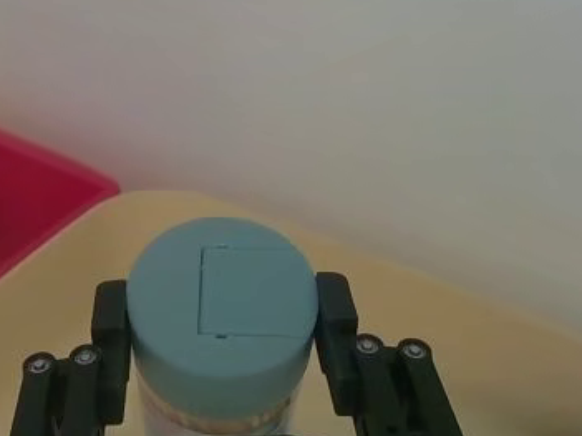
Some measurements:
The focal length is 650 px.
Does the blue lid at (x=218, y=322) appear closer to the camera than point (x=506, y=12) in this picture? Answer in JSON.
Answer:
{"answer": true}
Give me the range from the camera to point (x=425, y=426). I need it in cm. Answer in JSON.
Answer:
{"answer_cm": 14.4}
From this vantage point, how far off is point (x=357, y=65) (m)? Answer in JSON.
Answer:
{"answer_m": 0.361}
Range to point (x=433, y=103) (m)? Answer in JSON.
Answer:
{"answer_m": 0.356}
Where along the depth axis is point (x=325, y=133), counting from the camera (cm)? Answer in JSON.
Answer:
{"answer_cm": 38.9}
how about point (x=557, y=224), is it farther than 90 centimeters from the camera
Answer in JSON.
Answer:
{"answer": false}
